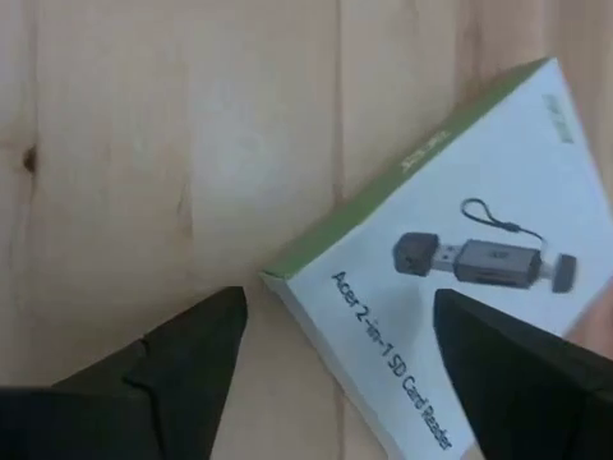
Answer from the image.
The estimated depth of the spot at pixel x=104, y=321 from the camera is 7.7 centimetres.
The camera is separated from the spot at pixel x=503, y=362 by 7.7 centimetres.
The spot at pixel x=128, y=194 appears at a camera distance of 7.7 centimetres.
